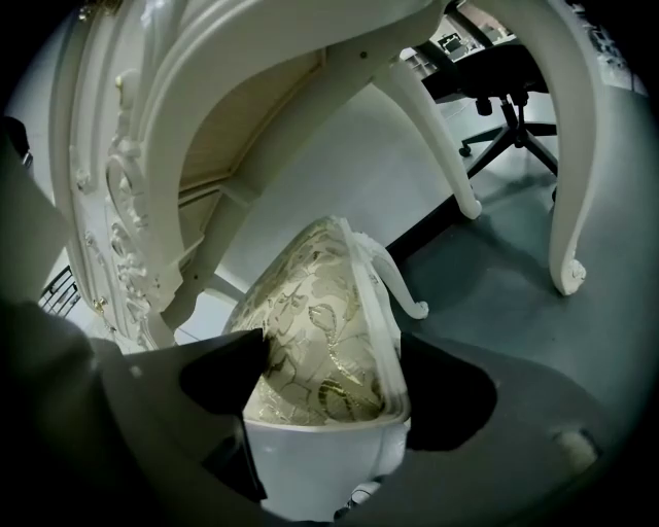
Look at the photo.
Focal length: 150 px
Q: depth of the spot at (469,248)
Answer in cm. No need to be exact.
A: 41 centimeters.
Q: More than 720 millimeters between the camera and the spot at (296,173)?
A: No.
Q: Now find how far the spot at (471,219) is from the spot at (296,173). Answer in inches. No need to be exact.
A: 25 inches.
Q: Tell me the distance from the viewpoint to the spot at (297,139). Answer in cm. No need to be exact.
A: 33 centimeters.
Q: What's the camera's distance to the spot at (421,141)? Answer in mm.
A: 363 millimeters.
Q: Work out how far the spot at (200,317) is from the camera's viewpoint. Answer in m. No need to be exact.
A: 0.83 meters.
